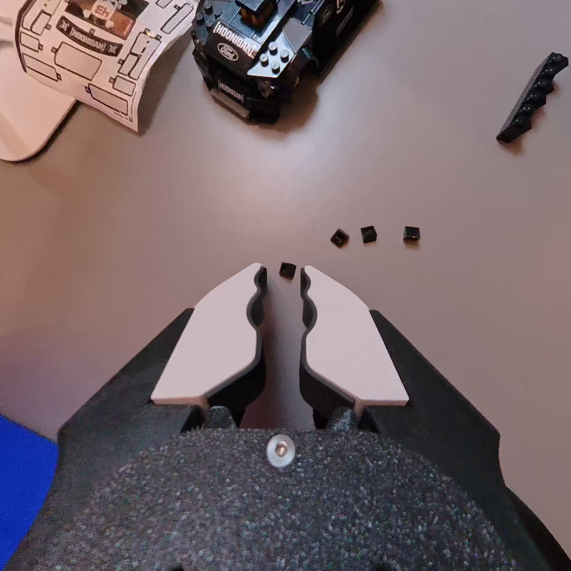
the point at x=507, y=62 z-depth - 15 centimetres
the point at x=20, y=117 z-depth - 18 centimetres
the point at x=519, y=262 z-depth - 14 centimetres
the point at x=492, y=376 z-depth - 14 centimetres
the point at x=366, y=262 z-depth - 15 centimetres
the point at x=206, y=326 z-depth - 8 centimetres
